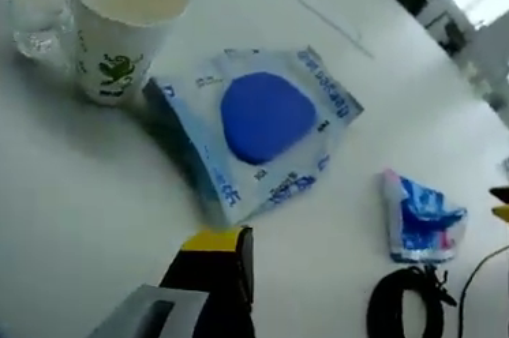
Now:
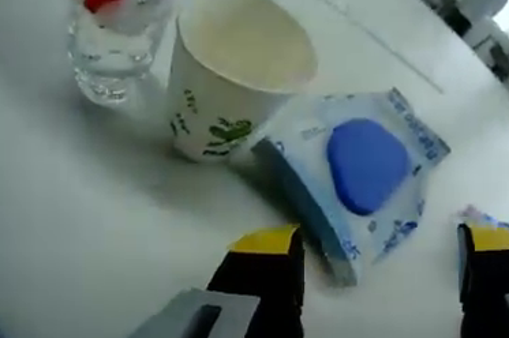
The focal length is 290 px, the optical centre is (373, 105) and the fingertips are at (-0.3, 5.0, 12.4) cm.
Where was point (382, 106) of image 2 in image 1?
[292, 63]
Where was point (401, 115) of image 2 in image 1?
[313, 72]
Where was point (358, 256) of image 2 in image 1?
[237, 201]
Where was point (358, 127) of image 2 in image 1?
[260, 80]
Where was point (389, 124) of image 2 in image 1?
[297, 80]
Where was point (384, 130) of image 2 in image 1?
[290, 85]
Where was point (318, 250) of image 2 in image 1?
[195, 190]
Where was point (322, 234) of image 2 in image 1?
[199, 176]
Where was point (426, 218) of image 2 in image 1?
[331, 175]
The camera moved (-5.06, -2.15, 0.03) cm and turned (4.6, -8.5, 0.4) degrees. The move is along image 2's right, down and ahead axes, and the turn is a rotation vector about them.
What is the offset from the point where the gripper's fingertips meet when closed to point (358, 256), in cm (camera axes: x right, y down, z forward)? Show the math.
Match in image 1: (237, 201)
Lens distortion: too large to triangulate
Estimated depth ≈ 16.9 cm
Right of the camera ≈ -1.0 cm
Down from the camera ≈ 9.8 cm
Offset = (right, down, depth) - fingertips = (-1.0, 9.8, 16.9) - (-0.3, 5.0, 12.4) = (-0.7, 4.8, 4.5) cm
Would closing now pinch that exact spot? no
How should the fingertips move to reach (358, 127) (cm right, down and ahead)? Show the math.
Match in image 1: (260, 80)
Lens distortion: too large to triangulate
Estimated depth ≈ 25.5 cm
Right of the camera = (x - centre x) × depth / focal length = (358 - 373) × 25.5 / 290 = -1.3 cm
Down from the camera = (y - centre y) × depth / focal length = (127 - 105) × 25.5 / 290 = 1.9 cm
Offset = (right, down, depth) - fingertips = (-1.3, 1.9, 25.5) - (-0.3, 5.0, 12.4) = (-1.0, -3.1, 13.1) cm
Would closing now pinch that exact spot? no
